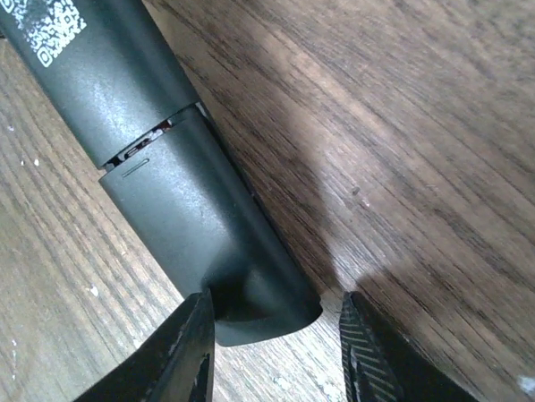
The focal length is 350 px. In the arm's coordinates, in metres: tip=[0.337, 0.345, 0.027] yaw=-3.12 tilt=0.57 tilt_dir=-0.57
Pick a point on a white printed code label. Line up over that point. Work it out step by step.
White printed code label: pixel (46, 16)
Going straight down, the gripper lands at: (290, 313)
Offset right in the picture ≈ -0.047 m
Offset up in the picture ≈ 0.075 m
Picture right, in the arm's axes = (cos(yaw), sin(yaw)) = (cos(-3.12), sin(-3.12)) = (-1.000, -0.022)
Picture up, in the arm's axes = (-sin(yaw), cos(yaw)) = (0.022, -1.000)
Move = offset right · picture right + offset up · picture up = -0.047 · (-1.000, -0.022) + 0.075 · (0.022, -1.000) = (0.049, -0.074) m
New position = tip + move = (0.337, 0.345) + (0.049, -0.074) = (0.386, 0.271) m
Length of the move = √(0.049² + (-0.074)²) = 0.089 m
Lined up before moving (within 0.02 m)? 0.089 ≥ 0.02, so no
